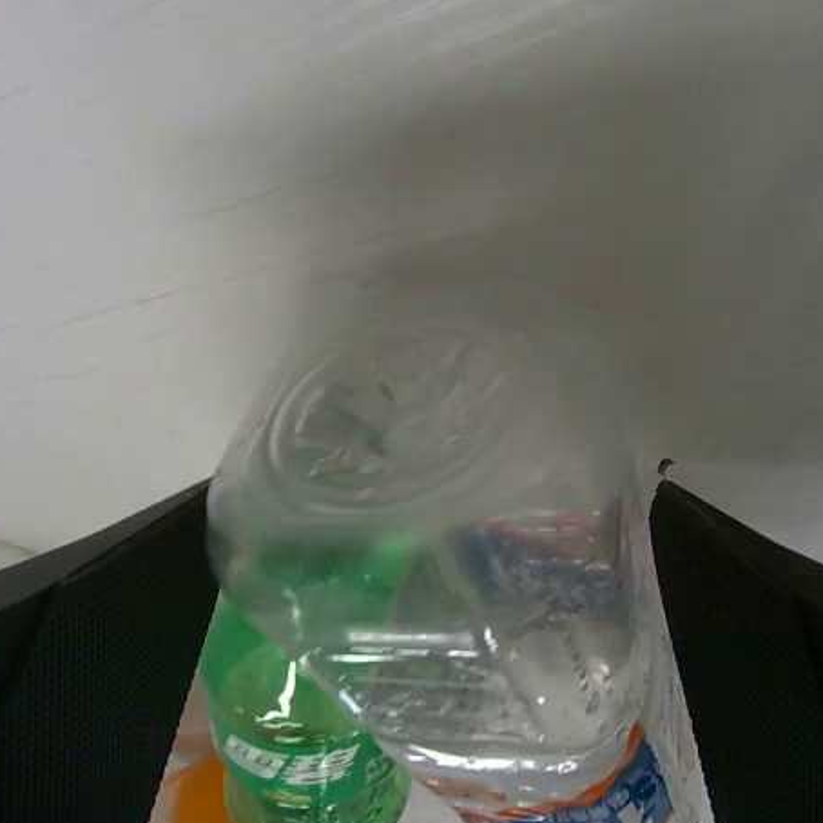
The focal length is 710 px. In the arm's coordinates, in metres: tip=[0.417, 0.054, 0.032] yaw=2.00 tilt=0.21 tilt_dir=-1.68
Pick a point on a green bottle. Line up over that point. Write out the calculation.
Green bottle: at (307, 773)
Going straight down, the gripper lands at: (440, 490)
Offset right in the picture ~ -0.029 m
Offset up in the picture ~ -0.079 m
Picture right, in the arm's axes = (cos(yaw), sin(yaw)) = (cos(2.00), sin(2.00)) = (-0.416, 0.909)
Picture up, in the arm's axes = (-sin(yaw), cos(yaw)) = (-0.909, -0.416)
Move = offset right * picture right + offset up * picture up = -0.029 * (-0.416, 0.909) + (-0.079) * (-0.909, -0.416) = (0.084, 0.007) m
New position = tip + move = (0.417, 0.054) + (0.084, 0.007) = (0.501, 0.061) m
Distance to move = sqrt(0.084**2 + 0.007**2) = 0.084 m
Lined up before moving (within 0.02 m)? 0.084 >= 0.02, so no
